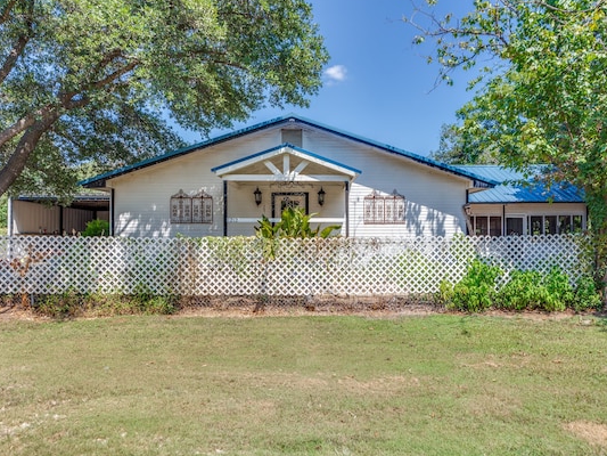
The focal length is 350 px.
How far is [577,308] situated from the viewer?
6814mm

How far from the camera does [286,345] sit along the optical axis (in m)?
5.49

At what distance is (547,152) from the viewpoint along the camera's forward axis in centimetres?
629

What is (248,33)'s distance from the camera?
871cm

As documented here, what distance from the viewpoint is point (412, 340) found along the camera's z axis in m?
5.62

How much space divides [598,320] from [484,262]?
2.18 metres

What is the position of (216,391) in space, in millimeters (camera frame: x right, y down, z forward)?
(-956, 1823, 3966)

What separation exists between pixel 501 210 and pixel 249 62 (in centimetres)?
1077

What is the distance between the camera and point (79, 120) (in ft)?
34.5

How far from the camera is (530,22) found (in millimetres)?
6744

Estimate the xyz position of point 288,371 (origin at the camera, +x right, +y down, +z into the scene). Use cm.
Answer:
(-18, 185, 455)

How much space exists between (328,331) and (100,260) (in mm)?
4987

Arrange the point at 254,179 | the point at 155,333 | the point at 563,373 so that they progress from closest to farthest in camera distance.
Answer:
the point at 563,373, the point at 155,333, the point at 254,179

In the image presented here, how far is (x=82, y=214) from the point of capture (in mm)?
21186

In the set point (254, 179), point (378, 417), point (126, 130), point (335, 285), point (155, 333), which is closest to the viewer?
point (378, 417)

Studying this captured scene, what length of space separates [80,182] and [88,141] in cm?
126

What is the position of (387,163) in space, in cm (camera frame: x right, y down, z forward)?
(261, -197, 1064)

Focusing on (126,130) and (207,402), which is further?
(126,130)

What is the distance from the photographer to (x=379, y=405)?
3.59 meters

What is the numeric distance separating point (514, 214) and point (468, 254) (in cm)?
779

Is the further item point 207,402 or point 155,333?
point 155,333

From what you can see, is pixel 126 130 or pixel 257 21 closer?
pixel 257 21

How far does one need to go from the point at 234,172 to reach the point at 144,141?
4.11 metres
